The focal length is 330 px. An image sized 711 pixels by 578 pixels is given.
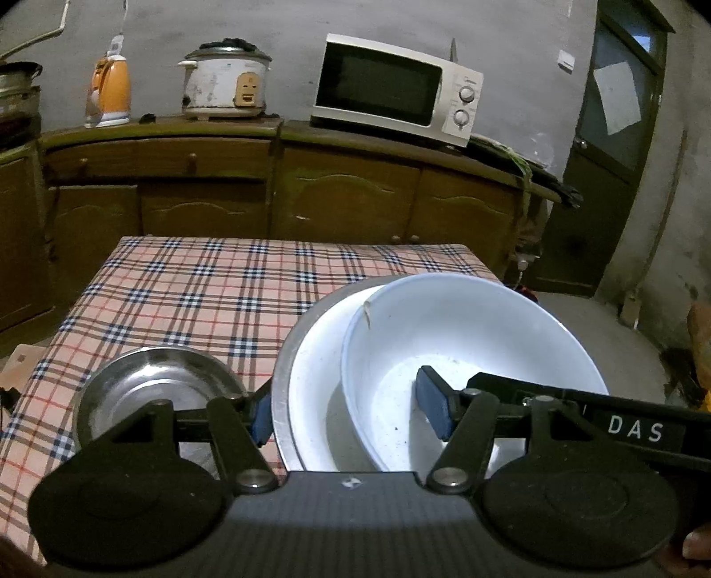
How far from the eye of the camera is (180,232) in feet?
2.701

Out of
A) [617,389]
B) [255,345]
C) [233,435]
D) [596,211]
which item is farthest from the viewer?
[596,211]

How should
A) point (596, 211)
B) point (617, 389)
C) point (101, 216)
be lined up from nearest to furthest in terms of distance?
1. point (101, 216)
2. point (617, 389)
3. point (596, 211)

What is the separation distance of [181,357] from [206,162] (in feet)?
1.846

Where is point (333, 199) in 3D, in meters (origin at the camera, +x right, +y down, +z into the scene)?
(-0.056, -0.272, 0.843)

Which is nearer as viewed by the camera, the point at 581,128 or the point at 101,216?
the point at 101,216

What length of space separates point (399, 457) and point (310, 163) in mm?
788

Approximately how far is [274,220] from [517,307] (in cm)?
78.2

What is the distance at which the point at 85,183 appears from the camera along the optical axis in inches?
26.70

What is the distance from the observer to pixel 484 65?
1.058 metres

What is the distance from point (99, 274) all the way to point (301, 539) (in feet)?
2.175

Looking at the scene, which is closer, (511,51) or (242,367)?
(242,367)

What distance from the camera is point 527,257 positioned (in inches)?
45.87

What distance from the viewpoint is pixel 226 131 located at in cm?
69.4

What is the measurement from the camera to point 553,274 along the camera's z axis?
6.057ft

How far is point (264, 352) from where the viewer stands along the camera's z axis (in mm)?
448

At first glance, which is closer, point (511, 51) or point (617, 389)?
point (511, 51)

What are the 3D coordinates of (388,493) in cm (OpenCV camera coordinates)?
(0.6, 3.6, 5.6)

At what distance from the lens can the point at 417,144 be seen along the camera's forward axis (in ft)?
2.851

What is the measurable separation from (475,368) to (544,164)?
1.291 m

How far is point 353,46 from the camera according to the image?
0.678 meters

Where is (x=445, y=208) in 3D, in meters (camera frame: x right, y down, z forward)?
(0.259, -0.270, 0.896)

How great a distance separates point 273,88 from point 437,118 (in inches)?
25.67
